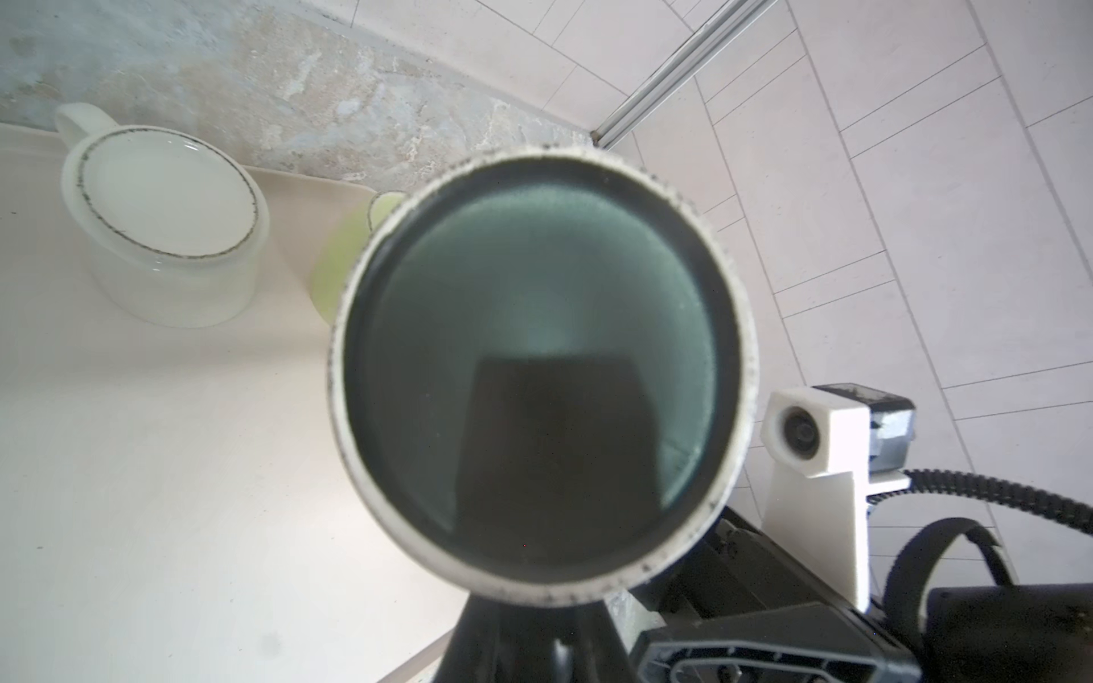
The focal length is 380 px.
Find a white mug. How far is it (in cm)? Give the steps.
Location: (168, 209)
Edges: (122, 307), (176, 131)
Size in pixels = sqrt((176 - 122)^2 + (307 - 131)^2) = 184 px
True size: about 10.1 cm
Distance = focal length * true size / size in pixels = 380 * 10.1 / 184 = 20.9 cm
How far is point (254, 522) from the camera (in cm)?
25.2
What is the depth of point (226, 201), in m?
0.217
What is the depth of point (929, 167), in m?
0.457
